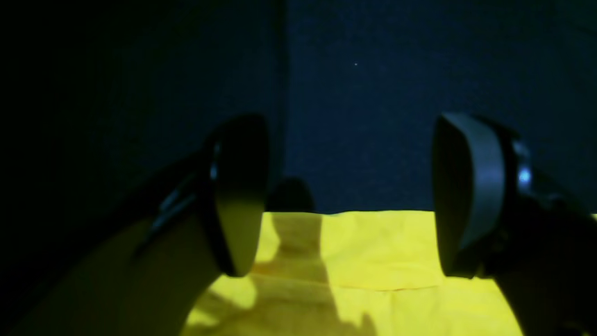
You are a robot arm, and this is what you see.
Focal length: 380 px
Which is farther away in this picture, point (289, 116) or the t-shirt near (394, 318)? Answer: point (289, 116)
